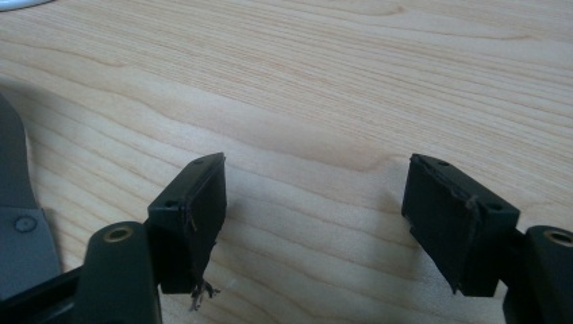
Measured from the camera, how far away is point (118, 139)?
0.125m

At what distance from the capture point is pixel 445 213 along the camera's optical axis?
7.3 cm

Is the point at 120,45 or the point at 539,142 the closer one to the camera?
the point at 539,142

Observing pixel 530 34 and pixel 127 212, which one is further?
pixel 530 34

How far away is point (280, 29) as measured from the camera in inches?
6.30

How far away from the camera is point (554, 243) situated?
5.7 centimetres

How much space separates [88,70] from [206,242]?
12.2 cm

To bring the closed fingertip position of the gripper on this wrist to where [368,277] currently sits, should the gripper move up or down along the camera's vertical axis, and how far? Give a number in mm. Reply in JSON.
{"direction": "down", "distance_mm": 32}

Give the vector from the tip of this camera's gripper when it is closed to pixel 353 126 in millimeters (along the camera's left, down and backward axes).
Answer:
(-21, -22, -16)

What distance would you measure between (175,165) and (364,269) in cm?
8.2

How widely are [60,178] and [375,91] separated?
5.50 inches

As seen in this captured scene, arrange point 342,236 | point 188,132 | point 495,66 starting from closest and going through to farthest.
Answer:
point 342,236
point 188,132
point 495,66

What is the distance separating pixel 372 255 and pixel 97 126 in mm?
125

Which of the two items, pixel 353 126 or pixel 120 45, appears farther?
pixel 120 45

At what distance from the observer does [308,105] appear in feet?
0.440

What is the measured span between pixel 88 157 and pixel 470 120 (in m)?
0.165

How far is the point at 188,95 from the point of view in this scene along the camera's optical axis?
5.39 inches

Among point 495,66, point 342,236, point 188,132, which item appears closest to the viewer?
point 342,236

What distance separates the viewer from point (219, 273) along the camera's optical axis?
9.9cm

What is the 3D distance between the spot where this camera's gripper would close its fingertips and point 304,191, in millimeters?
5

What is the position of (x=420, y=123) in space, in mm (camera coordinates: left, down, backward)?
(-60, -17, -130)

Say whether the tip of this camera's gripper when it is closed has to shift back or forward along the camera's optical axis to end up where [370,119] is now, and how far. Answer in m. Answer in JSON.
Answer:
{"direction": "forward", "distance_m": 0.018}

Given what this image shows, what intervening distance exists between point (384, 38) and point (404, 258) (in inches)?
4.51

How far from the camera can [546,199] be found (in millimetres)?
112

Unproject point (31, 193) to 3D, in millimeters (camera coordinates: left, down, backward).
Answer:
(96, 12, -110)

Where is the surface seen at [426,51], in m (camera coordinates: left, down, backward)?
(-0.073, -0.057, -0.152)

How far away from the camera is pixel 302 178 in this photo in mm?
116
